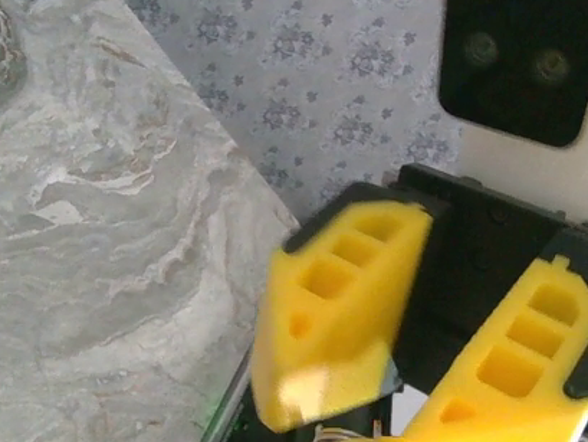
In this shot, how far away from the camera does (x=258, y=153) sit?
2.339 ft

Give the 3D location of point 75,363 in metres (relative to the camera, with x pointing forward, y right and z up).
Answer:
(0.416, -0.154, -0.102)

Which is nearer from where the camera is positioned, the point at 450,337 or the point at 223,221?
the point at 450,337

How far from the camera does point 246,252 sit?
1.947 ft

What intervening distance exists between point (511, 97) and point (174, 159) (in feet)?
1.494

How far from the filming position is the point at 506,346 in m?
0.106

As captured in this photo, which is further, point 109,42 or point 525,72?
point 109,42

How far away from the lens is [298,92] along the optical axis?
65.0 cm

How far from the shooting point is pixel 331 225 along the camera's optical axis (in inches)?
5.52

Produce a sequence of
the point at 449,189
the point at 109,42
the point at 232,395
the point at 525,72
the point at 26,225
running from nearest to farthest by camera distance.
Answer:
1. the point at 525,72
2. the point at 449,189
3. the point at 26,225
4. the point at 232,395
5. the point at 109,42

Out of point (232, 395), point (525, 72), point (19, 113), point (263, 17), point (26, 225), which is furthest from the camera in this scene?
point (263, 17)

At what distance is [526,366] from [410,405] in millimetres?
332

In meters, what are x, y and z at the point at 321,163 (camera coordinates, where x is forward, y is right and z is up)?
(0.691, 0.034, 0.069)

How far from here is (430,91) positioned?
595 millimetres

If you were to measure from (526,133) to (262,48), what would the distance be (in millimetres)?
527

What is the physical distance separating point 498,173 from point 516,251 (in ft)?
0.079

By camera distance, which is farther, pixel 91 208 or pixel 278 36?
pixel 278 36

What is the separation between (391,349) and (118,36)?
0.499 metres

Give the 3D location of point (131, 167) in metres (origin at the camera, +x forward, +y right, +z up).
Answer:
(0.520, -0.141, 0.046)

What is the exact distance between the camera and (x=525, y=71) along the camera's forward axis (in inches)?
5.35

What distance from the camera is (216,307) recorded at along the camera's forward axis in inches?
21.01

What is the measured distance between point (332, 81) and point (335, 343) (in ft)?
1.771

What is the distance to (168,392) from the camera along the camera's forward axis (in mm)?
462
